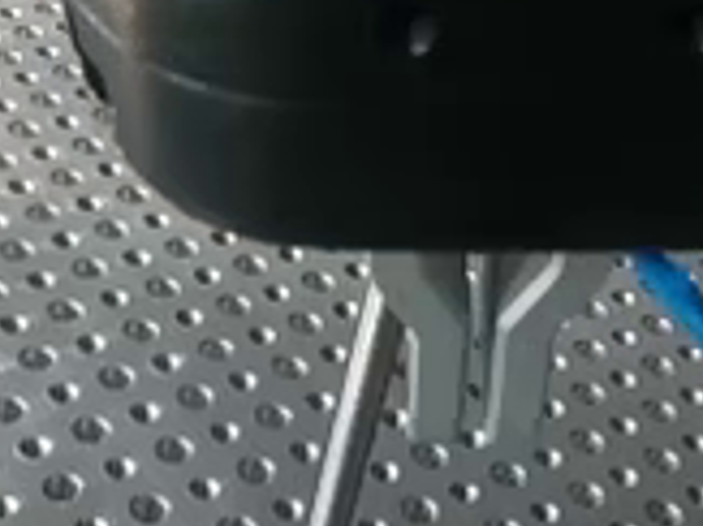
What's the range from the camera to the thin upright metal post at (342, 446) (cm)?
24.1 cm
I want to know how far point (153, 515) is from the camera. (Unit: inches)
11.5 in
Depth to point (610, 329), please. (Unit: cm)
37.9 cm
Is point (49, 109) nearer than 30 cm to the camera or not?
no
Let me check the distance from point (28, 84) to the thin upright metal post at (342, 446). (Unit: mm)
233 mm
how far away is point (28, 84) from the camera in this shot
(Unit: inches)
16.9 in
